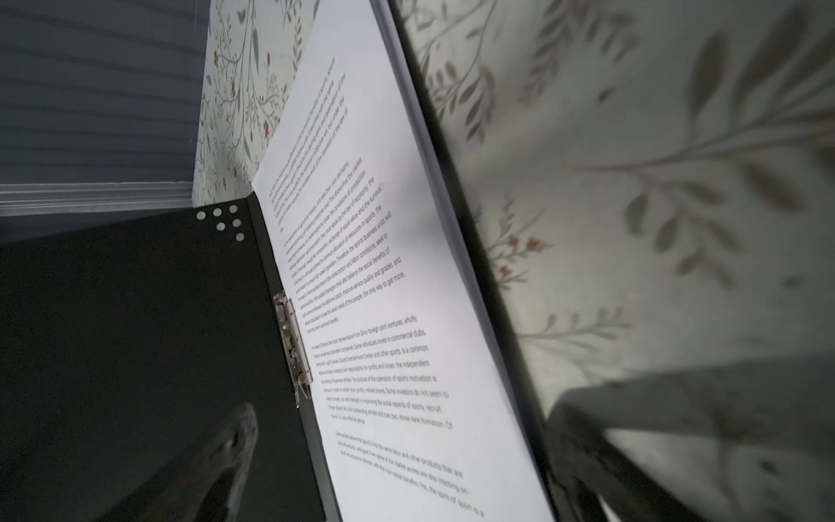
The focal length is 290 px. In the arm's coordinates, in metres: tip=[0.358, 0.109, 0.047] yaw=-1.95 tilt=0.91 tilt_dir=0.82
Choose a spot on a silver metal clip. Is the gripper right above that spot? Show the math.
Silver metal clip: at (291, 336)
Going straight down, the gripper lands at: (466, 378)
Offset right in the image ≈ -0.194 m
Offset up in the image ≈ -0.049 m (as if seen from straight overhead; perspective puts the point's pixel above the landing spot)
Image right, in the arm's axes = (cos(yaw), sin(yaw)) = (cos(-1.95), sin(-1.95)) = (-0.370, -0.929)
Image up, in the arm's axes = (-sin(yaw), cos(yaw)) = (0.929, -0.370)
Move = offset right * image right + offset up * image up = -0.194 * (-0.370, -0.929) + (-0.049) * (0.929, -0.370) = (0.026, 0.198) m
New position = tip + move = (0.358, 0.109) + (0.026, 0.198) = (0.384, 0.307) m
Distance to move = sqrt(0.026^2 + 0.198^2) = 0.200 m
Lined up (within 0.02 m)? 0.200 >= 0.02, so no
